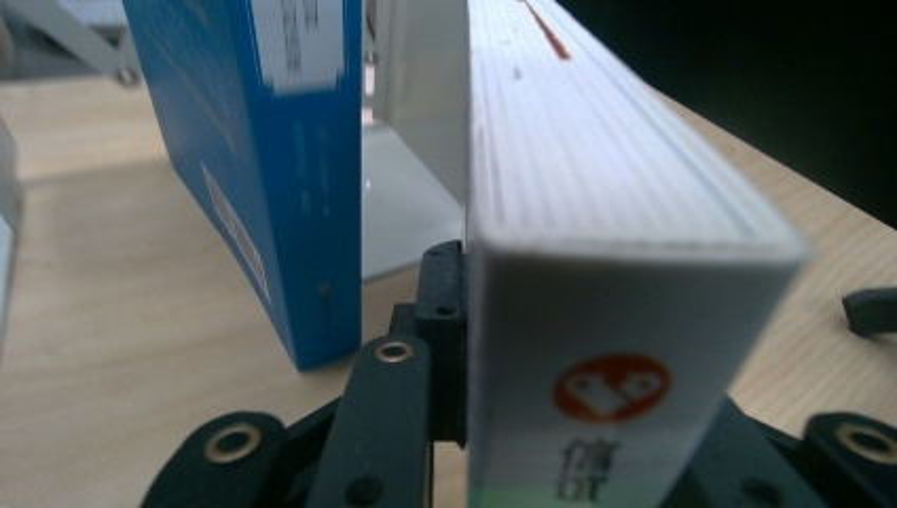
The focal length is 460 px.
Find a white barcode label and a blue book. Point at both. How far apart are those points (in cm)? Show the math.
White barcode label: pixel (297, 26), depth ≈ 9.7 cm
Blue book: pixel (250, 62), depth ≈ 9.8 cm
Offset across the image ≈ 1.3 cm
Depth offset = 9.8 - 9.7 = 0.1 cm
Distance = sqrt(offset across the image^2 + depth offset^2) = sqrt(1.3^2 + 0.1^2) = 1.3 cm
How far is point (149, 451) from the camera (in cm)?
15.6
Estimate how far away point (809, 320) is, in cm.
25.2
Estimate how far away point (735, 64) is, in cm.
69.6
